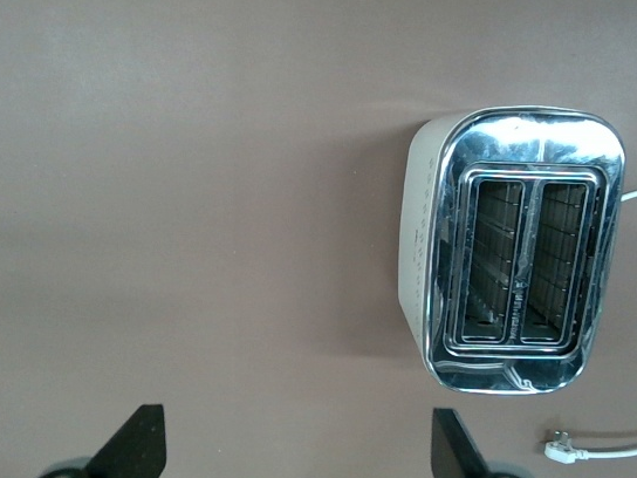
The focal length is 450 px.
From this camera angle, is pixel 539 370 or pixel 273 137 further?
pixel 273 137

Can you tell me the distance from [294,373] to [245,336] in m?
0.081

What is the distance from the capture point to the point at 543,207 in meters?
0.418

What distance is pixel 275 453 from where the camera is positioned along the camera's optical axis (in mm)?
620

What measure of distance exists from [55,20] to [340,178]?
0.357 metres

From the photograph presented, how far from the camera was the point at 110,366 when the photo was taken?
593 millimetres

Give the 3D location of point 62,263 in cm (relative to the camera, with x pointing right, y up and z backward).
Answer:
(-31.6, -3.0, -56.5)

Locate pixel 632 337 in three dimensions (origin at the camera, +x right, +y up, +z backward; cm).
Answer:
(41.1, -12.9, -57.1)

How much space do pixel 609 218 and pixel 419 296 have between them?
0.167m

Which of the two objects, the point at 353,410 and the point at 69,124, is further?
the point at 353,410

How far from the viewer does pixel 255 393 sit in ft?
1.968

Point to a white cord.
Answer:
(627, 452)

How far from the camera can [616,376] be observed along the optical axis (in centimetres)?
58.3

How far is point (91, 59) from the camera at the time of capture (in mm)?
515

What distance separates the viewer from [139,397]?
23.74 inches

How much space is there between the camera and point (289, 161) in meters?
0.533

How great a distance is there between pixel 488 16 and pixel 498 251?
27.2 cm

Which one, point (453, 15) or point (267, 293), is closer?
point (453, 15)
